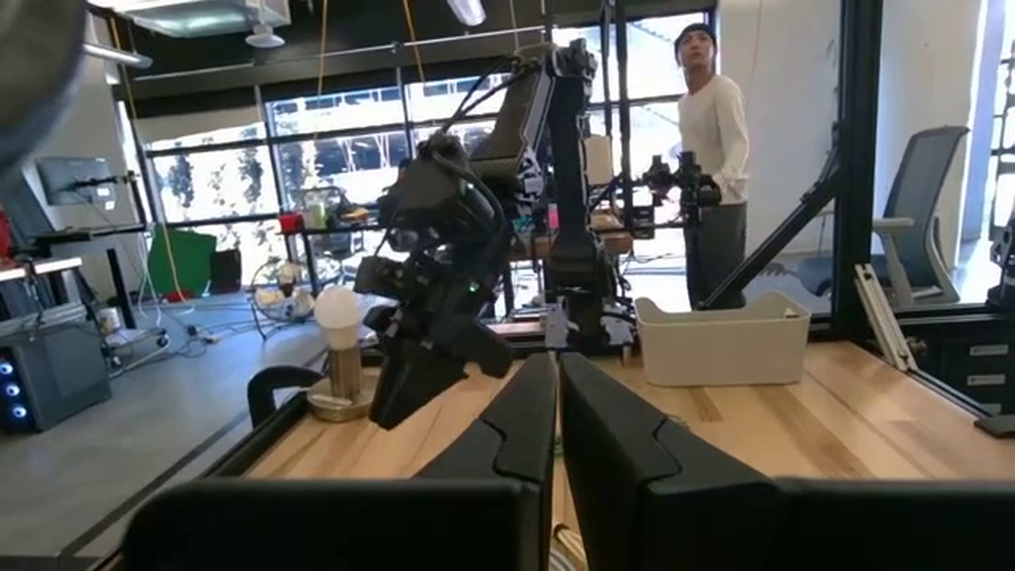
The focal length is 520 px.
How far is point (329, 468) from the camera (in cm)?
51.3
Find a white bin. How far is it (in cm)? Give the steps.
Pixel: (727, 348)
Opposite edges: (641, 344), (806, 336)
Apparent size = √((806 − 641)² + (344 − 336)²) = 165 px
Physical size ≈ 18.3 cm
Distance = focal length × physical size ÷ apparent size = 520 × 18.3 ÷ 165 = 57.7 cm
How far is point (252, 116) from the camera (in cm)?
438.1
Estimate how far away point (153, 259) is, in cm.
404.0
